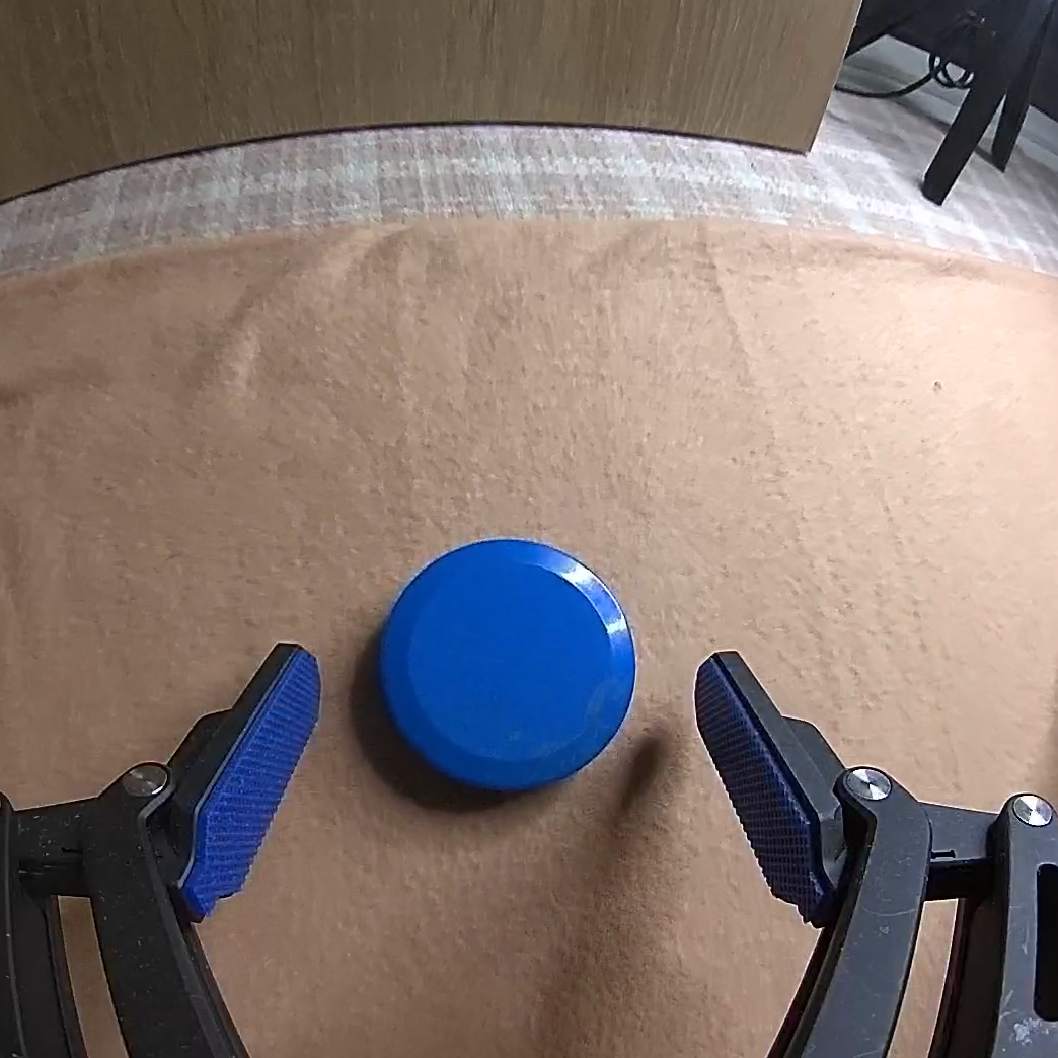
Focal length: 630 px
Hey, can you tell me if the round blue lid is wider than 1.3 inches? Yes
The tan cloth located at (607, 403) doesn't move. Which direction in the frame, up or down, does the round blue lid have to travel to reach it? Up
